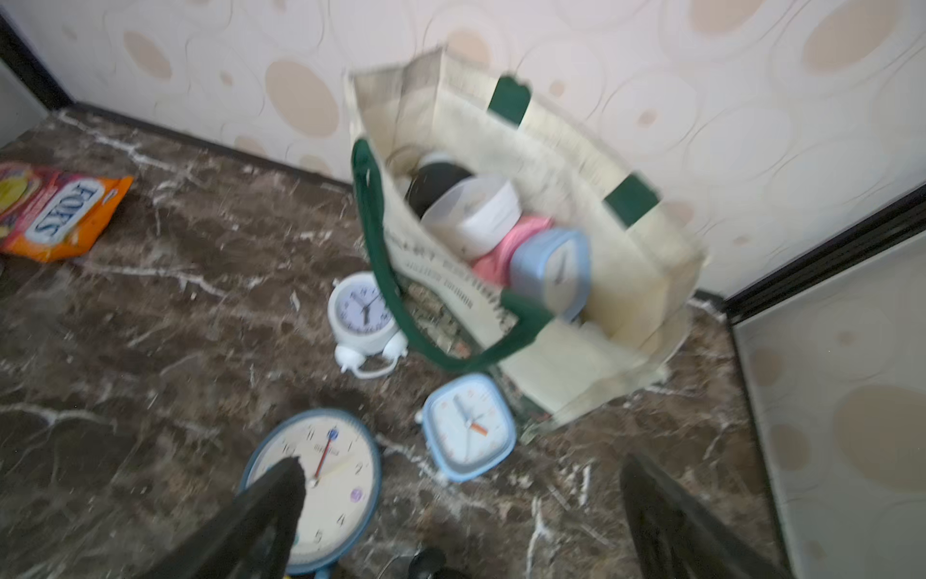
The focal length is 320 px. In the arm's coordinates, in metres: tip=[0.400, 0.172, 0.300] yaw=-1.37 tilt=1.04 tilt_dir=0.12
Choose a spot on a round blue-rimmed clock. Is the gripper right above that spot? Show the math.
Round blue-rimmed clock: pixel (333, 445)
Where the gripper would land: (422, 497)
Error right in the picture ≈ -0.093 m
Error up in the picture ≈ 0.039 m
Picture right, in the arm's axes = (cos(yaw), sin(yaw)) = (cos(-1.37), sin(-1.37)) = (0.199, -0.980)
Picture up, in the arm's axes = (-sin(yaw), cos(yaw)) = (0.980, 0.199)
Move = error right × picture right + error up × picture up = -0.093 × (0.199, -0.980) + 0.039 × (0.980, 0.199) = (0.020, 0.099) m
Target = tip + move = (0.400, 0.172) + (0.020, 0.099) = (0.420, 0.271) m
Length of the move = √(0.020² + 0.099²) = 0.101 m
Lined up (within 0.02 m)? 0.101 ≥ 0.02, so no
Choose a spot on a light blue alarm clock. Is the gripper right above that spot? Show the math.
Light blue alarm clock: pixel (468, 420)
Where the gripper would land: (422, 497)
Error right in the picture ≈ 0.042 m
Error up in the picture ≈ 0.066 m
Picture right, in the arm's axes = (cos(yaw), sin(yaw)) = (cos(-1.37), sin(-1.37)) = (0.199, -0.980)
Picture up, in the arm's axes = (-sin(yaw), cos(yaw)) = (0.980, 0.199)
Move = error right × picture right + error up × picture up = 0.042 × (0.199, -0.980) + 0.066 × (0.980, 0.199) = (0.073, -0.028) m
Target = tip + move = (0.400, 0.172) + (0.073, -0.028) = (0.473, 0.144) m
Length of the move = √(0.073² + (-0.028)²) = 0.078 m
Lined up (within 0.02 m)? 0.078 ≥ 0.02, so no
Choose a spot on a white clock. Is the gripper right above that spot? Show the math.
White clock: pixel (361, 320)
Where the gripper would land: (422, 497)
Error right in the picture ≈ -0.087 m
Error up in the picture ≈ 0.168 m
Picture right, in the arm's axes = (cos(yaw), sin(yaw)) = (cos(-1.37), sin(-1.37)) = (0.199, -0.980)
Picture up, in the arm's axes = (-sin(yaw), cos(yaw)) = (0.980, 0.199)
Move = error right × picture right + error up × picture up = -0.087 × (0.199, -0.980) + 0.168 × (0.980, 0.199) = (0.147, 0.119) m
Target = tip + move = (0.400, 0.172) + (0.147, 0.119) = (0.547, 0.291) m
Length of the move = √(0.147² + 0.119²) = 0.189 m
Lined up (within 0.02 m)? 0.189 ≥ 0.02, so no
